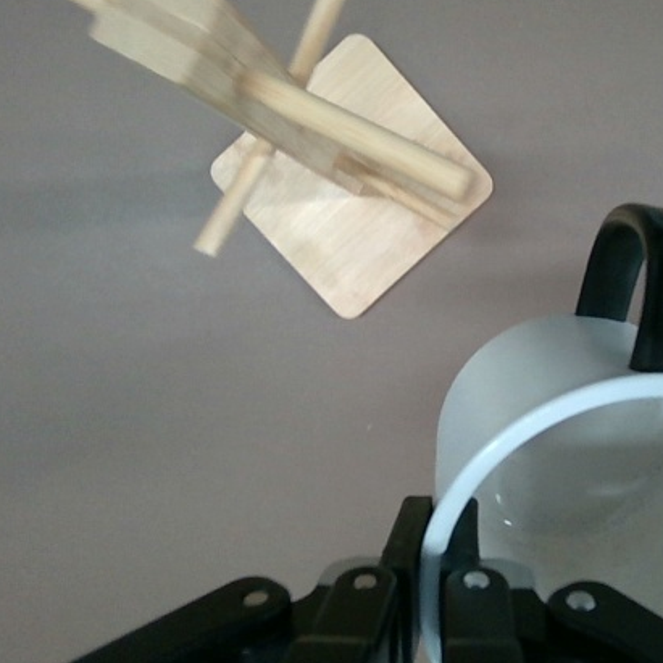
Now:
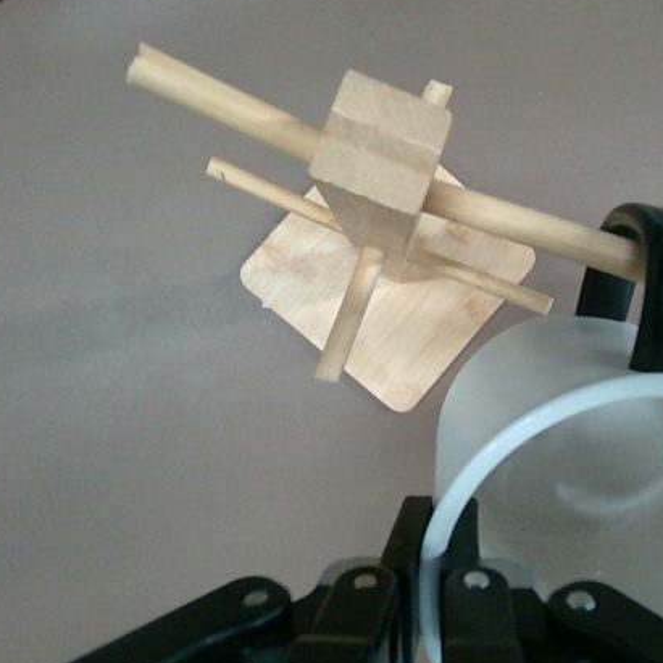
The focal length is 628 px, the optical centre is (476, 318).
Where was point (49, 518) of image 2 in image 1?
[27, 370]
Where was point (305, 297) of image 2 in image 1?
[268, 199]
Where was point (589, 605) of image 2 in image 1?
on the gripper
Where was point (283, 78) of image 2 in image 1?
out of view
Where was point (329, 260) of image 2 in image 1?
[294, 166]
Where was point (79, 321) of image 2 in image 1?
[65, 197]
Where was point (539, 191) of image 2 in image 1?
[507, 122]
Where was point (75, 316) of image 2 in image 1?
[61, 192]
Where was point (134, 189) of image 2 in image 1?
[123, 78]
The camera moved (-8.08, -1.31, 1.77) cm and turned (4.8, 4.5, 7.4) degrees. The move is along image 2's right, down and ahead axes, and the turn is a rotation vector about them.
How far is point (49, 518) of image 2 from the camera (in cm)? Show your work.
Match in image 1: (27, 370)
Lens distortion: small
Corrected for the turn = (27, 370) rotated by (-4.8, -4.5, -7.4) degrees = (-45, 494)
Disparity in x = -45 - 49 = -94 px
Pixels from centre = -45 - 476 = -521 px
Depth = (focal length * move right - pixels from centre * move ahead) / disparity = (628 * (-8.08) - (-521) * 1.77) / (-94) = (-5074.24 - (-922.17)) / (-94) = -4152.07 / (-94) = 44.2 cm
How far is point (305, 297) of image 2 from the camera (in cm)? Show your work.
Match in image 1: (268, 199)
Lens distortion: small
Corrected for the turn = (268, 199) rotated by (-4.8, -4.5, -7.4) degrees = (204, 281)
Disparity in x = 204 - 305 = -101 px
Pixels from centre = 204 - 476 = -272 px
Depth = (focal length * move right - pixels from centre * move ahead) / disparity = (628 * (-8.08) - (-272) * 1.77) / (-101) = (-5074.24 - (-481.44)) / (-101) = -4592.8 / (-101) = 45.5 cm
